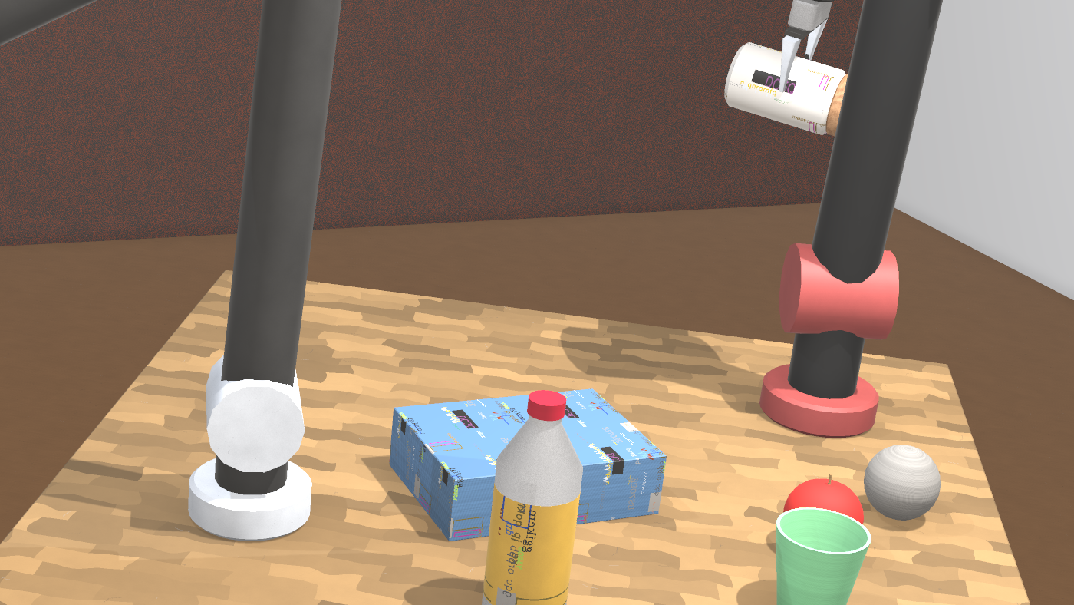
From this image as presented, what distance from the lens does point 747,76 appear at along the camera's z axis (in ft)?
6.775

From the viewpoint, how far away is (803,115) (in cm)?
205.2

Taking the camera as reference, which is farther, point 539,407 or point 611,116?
point 611,116

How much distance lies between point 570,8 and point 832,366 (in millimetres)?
3471

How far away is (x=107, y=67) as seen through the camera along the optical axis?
456.6 cm

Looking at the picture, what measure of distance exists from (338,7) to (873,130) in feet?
1.933

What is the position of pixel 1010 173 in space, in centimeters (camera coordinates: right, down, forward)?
(149.1, -40.5, 532.8)

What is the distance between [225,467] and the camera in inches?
57.78

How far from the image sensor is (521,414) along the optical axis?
161.8 cm

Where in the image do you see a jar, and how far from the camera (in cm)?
(800, 97), 204.5 cm

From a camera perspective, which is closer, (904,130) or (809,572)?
(809,572)

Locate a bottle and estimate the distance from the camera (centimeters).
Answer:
[534,510], 133.4 centimeters

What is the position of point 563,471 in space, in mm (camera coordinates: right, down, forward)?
(21, 133, 1333)

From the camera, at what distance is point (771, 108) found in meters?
2.068

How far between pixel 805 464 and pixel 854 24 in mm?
4102

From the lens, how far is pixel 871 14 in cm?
162.7

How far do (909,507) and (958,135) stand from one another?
13.576 feet

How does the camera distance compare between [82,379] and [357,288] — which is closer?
[357,288]

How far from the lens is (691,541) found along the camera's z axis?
5.071 ft
